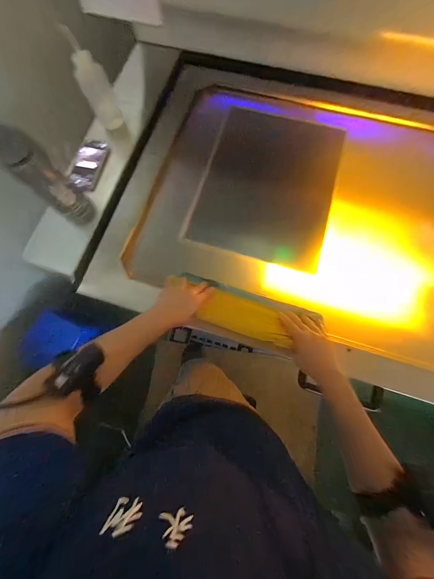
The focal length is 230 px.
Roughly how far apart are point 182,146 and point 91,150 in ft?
0.923

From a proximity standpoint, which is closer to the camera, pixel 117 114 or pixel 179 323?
pixel 179 323

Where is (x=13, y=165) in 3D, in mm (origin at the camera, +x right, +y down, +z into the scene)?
(-410, -249, 459)

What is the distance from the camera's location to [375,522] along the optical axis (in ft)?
1.104

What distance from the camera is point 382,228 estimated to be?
1.149 meters

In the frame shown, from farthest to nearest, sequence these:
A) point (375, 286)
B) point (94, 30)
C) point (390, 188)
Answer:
point (375, 286) → point (390, 188) → point (94, 30)

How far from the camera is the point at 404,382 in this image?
0.995 meters

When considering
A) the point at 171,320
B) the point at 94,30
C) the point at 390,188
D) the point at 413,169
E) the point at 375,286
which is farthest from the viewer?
the point at 375,286

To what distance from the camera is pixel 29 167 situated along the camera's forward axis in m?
0.482

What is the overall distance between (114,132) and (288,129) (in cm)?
60.9

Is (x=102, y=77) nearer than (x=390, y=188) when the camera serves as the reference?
Yes

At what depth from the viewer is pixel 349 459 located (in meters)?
0.392

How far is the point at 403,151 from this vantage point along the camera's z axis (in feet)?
3.205

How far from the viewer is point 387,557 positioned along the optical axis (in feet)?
1.028

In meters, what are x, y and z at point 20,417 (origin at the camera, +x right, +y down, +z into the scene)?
(-0.223, 0.146, 0.260)

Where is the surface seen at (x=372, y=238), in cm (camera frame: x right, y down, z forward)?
(83.0, -27.2, 121.6)

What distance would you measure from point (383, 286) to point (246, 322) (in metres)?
1.045

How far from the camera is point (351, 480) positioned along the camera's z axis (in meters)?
0.378

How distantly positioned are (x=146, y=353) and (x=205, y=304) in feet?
0.557

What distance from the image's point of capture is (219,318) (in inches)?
21.66

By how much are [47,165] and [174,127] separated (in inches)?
17.74

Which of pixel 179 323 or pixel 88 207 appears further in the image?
pixel 88 207

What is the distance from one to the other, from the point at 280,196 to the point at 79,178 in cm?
75.5
